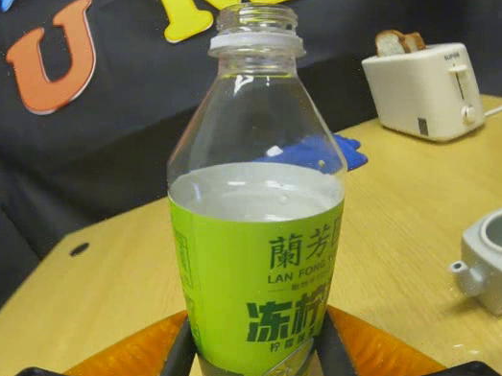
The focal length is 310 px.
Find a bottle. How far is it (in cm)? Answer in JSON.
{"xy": [258, 165], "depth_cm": 8.6}
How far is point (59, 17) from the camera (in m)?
0.524
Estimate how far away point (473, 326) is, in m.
0.140
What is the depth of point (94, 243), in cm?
55.2
